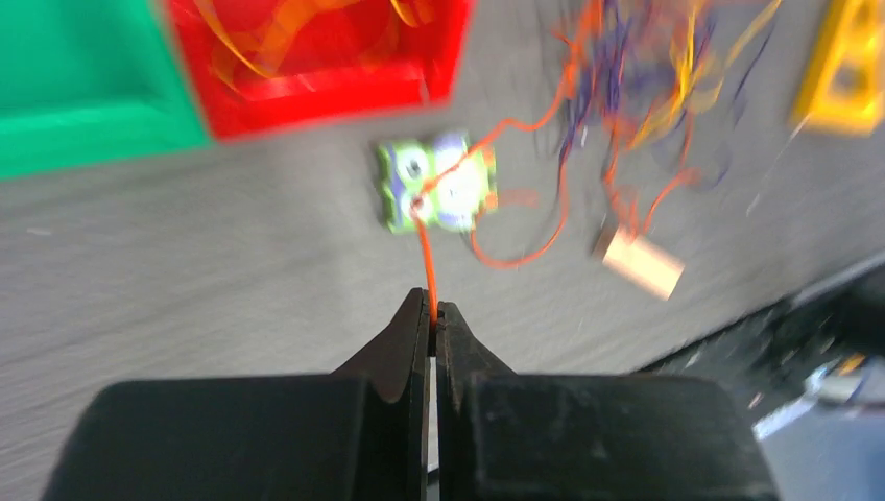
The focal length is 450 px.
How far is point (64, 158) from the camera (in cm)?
18.7
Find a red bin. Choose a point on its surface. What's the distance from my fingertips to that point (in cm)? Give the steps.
Where the fingertips would meet: at (432, 307), depth ≈ 14.9 cm
Red bin: at (293, 62), depth ≈ 24.0 cm
Forward = object depth − fingertip depth = 24.0 − 14.9 = 9.1 cm
Right of the fingertips ≈ -7.6 cm
Down from the fingertips ≈ -12.0 cm
Straight-line distance = √(forward² + right² + down²) = √(9.1² + (-7.6)² + (-12.0)²) = 16.9 cm
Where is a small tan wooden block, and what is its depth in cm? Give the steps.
Position in the image: (631, 256)
Edges: (628, 277), (649, 242)
Size in pixels = √((649 − 628)² + (277 − 242)²) = 41 px
Real size ≈ 3.0 cm
Depth = focal length × real size / size in pixels = 450 × 3.0 / 41 = 32.9 cm
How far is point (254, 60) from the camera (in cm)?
23.1
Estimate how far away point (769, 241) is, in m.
0.401
